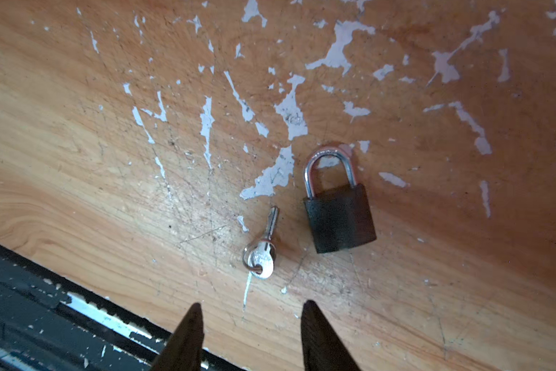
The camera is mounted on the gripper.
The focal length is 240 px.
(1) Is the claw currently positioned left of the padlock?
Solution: yep
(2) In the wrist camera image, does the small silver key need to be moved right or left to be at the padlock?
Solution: right
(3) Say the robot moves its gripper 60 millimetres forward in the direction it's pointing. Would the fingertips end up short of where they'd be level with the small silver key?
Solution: nope
